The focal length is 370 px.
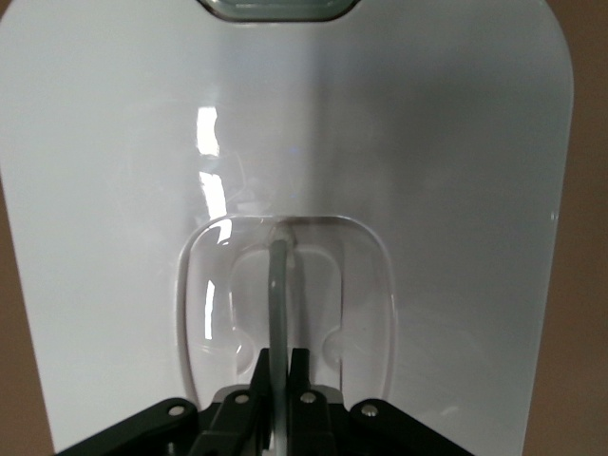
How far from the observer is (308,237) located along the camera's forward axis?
0.203 meters

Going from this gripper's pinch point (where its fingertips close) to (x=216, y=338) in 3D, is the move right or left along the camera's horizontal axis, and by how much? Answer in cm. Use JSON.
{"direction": "left", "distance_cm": 4.3}

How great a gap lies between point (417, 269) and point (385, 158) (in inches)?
2.60

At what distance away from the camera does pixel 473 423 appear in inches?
9.11

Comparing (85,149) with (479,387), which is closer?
(85,149)

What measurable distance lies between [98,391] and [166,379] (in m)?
0.045

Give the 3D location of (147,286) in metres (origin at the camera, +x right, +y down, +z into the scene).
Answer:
(-0.092, 0.031, 0.212)

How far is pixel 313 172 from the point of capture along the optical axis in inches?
7.55

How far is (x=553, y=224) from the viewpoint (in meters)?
0.209

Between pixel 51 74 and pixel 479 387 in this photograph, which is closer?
pixel 51 74

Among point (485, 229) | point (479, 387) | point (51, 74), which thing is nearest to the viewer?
point (51, 74)

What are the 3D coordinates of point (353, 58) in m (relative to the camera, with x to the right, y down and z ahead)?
(0.023, -0.085, 0.179)

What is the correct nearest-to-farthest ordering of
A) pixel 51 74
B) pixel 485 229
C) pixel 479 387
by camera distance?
pixel 51 74, pixel 485 229, pixel 479 387

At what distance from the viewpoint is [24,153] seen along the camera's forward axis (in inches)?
7.34

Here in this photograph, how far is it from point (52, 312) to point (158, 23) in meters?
0.169

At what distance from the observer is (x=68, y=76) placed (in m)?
0.177

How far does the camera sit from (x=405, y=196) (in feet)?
0.654

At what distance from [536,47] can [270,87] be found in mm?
133

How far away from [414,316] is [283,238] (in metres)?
0.091

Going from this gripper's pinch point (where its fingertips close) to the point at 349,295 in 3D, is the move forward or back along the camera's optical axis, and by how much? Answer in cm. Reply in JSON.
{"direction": "forward", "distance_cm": 4.8}

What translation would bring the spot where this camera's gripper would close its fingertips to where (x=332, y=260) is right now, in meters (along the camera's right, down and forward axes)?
(0.025, -0.046, 0.042)

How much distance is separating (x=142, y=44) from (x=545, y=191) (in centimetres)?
22.5

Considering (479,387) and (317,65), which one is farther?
(479,387)

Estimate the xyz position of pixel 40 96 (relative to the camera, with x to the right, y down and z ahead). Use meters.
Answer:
(-0.131, -0.067, 0.179)

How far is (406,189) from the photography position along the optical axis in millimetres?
198

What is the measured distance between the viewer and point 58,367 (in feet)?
0.727

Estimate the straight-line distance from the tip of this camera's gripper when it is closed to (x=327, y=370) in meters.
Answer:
0.061
